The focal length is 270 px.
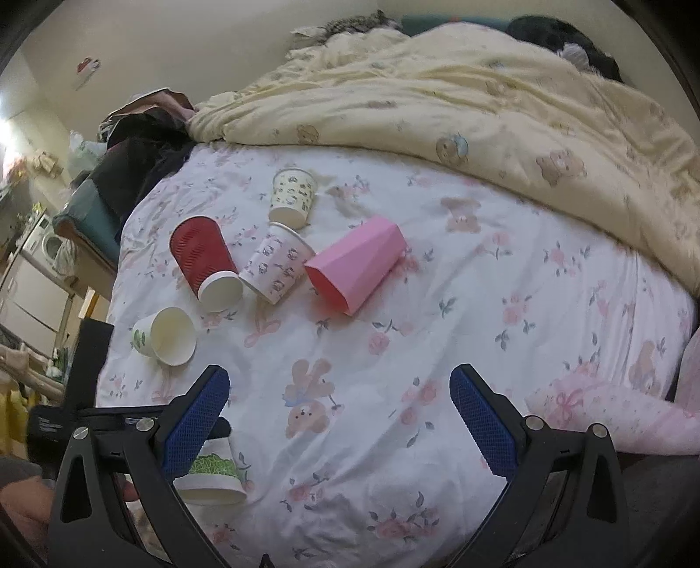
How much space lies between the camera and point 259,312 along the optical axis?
0.309m

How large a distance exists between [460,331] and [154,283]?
47.5 centimetres

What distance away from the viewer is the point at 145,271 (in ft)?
1.346

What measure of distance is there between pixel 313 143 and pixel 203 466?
53.5 cm

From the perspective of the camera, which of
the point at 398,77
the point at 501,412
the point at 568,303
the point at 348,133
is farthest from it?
the point at 398,77

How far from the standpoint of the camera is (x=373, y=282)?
0.261 metres

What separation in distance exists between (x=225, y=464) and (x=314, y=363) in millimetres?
131

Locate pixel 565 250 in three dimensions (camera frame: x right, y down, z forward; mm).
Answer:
(247, -45, 216)

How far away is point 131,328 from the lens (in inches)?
13.86

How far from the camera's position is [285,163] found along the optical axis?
0.486 m

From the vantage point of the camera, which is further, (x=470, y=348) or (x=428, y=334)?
(x=428, y=334)

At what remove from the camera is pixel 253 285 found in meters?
0.267

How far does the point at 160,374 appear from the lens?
294 millimetres

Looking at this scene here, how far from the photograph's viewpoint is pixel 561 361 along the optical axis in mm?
163

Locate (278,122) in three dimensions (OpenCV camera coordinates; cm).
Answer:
(-13.1, -36.3, 48.6)

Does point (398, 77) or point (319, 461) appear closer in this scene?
point (319, 461)

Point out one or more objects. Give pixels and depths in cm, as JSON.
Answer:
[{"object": "bedsheet", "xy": [438, 350], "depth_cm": 22.1}]

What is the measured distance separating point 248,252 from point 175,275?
0.500 feet
